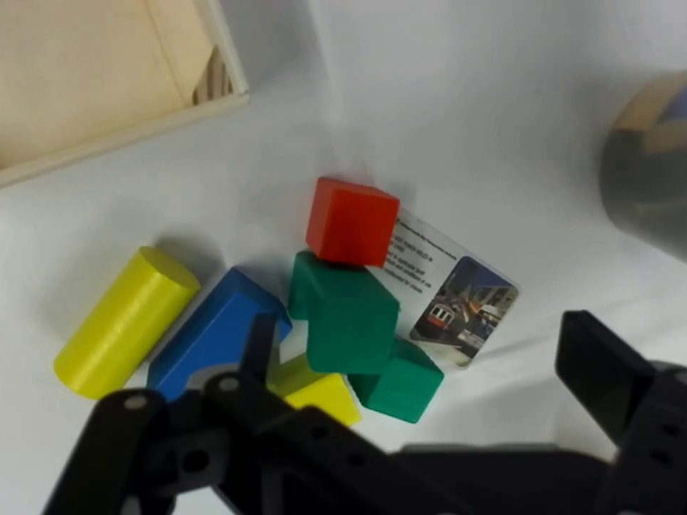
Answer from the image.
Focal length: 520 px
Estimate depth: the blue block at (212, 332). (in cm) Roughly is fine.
~20 cm
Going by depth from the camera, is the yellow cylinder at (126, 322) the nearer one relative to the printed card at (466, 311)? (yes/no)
Yes
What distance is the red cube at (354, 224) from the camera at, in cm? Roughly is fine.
~21 cm
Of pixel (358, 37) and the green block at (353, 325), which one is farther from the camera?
Pixel (358, 37)
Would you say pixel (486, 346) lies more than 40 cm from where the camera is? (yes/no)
No
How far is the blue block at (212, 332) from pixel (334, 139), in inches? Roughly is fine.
~4 in
